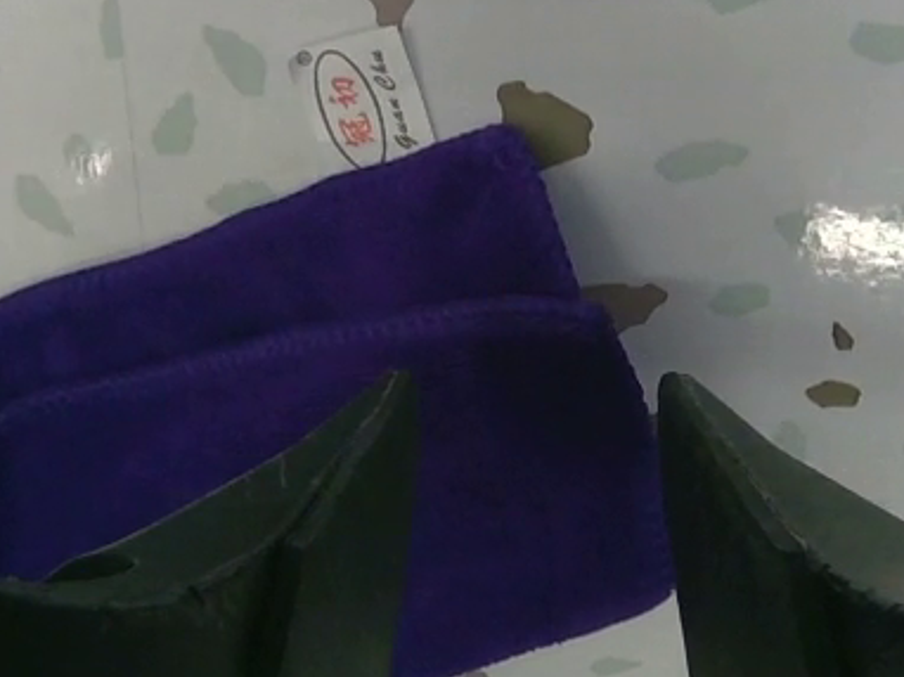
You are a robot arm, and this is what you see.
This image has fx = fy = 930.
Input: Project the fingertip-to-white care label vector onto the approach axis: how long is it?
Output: 2.4 inches
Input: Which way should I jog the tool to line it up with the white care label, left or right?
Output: Left
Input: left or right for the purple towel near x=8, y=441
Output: Left
